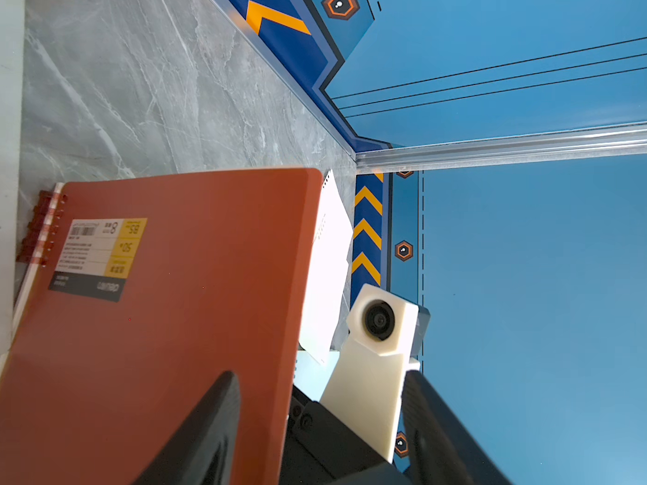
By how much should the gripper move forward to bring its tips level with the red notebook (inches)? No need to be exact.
About 2 inches.

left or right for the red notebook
Left.

